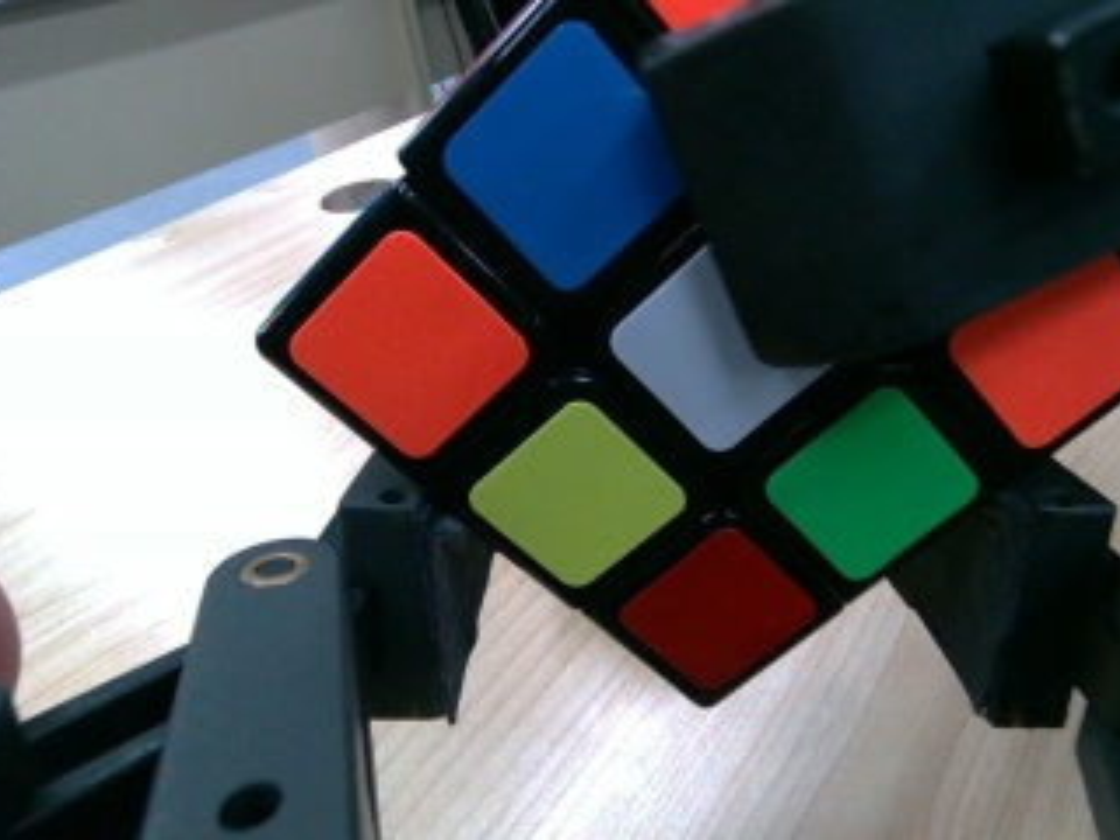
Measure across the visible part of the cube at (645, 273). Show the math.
Physical size ≈ 6.1 cm
Endpoints: (439, 113), (959, 517)
Apparent size = √((959 − 439)² + (517 − 113)²) = 658 px
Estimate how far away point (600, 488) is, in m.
0.087
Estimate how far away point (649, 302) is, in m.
0.079
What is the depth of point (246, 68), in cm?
153.3
